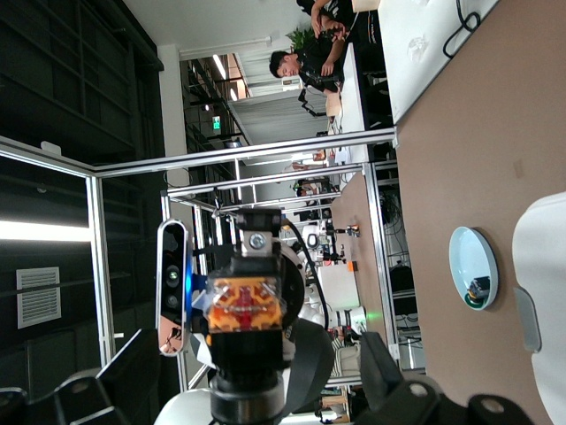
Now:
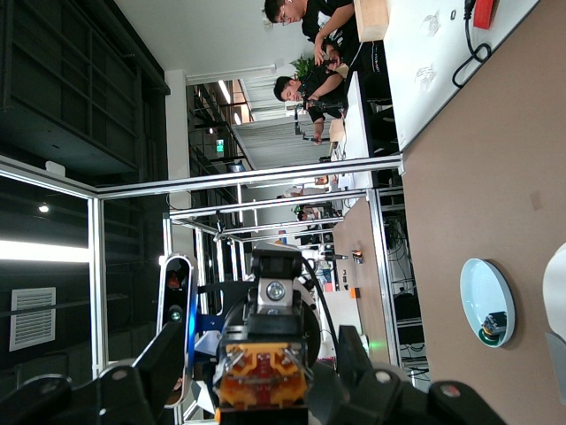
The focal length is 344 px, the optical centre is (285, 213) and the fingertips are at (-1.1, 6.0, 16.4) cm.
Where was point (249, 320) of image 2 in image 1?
[233, 261]
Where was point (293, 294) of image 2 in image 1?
[273, 244]
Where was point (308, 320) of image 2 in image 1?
[291, 274]
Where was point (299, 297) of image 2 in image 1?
[279, 248]
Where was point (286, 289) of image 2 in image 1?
[267, 239]
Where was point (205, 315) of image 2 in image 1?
[201, 275]
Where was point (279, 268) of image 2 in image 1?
[262, 223]
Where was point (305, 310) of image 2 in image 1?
[286, 264]
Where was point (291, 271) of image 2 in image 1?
[272, 225]
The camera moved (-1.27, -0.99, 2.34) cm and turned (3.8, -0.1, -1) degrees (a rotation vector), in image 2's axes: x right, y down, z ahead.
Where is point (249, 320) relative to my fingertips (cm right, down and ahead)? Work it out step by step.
Match in image 1: (233, 261)
Lens distortion: small
Without the rotation = (233, 261) rotated by (-3.8, 0.1, 1) degrees = (232, 284)
Disparity in y = 284 - 320 = -36 px
Pixels from centre = 284 - 213 = 71 px
Depth = (focal length * move down - pixels from centre * move ahead) / disparity = (344 * (-0.99) - 71 * 2.34) / (-36) = (-340.56 - 166.14) / (-36) = -506.7 / (-36) = 14.1 cm
Right of the camera = (x - centre x) * depth / focal length = (249 - 285) * 14.1 / 344 = -1.5 cm
Down from the camera = (y - centre y) * depth / focal length = (320 - 213) * 14.1 / 344 = 4.4 cm
From the fingertips = (right, down, depth) - fingertips = (-1.5, 4.4, 14.1) - (-1.1, 6.0, 16.4) = (-0.4, -1.6, -2.3) cm
Between the fingers? no
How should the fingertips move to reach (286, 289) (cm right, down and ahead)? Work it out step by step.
Match in image 1: (267, 239)
Lens distortion: small
Without the rotation = (267, 239) rotated by (-3.8, 0.1, 1) degrees = (267, 262)
Disparity in y = 262 - 289 = -27 px
Pixels from centre = 262 - 213 = 49 px
Depth = (focal length * move down - pixels from centre * move ahead) / disparity = (344 * (-0.99) - 49 * 2.34) / (-27) = (-340.56 - 114.66) / (-27) = -455.22 / (-27) = 16.9 cm
Right of the camera = (x - centre x) * depth / focal length = (286 - 285) * 16.9 / 344 = 0.0 cm
Down from the camera = (y - centre y) * depth / focal length = (289 - 213) * 16.9 / 344 = 3.7 cm
From the fingertips = (right, down, depth) - fingertips = (0.0, 3.7, 16.9) - (-1.1, 6.0, 16.4) = (1.1, -2.3, 0.5) cm
Between the fingers? no
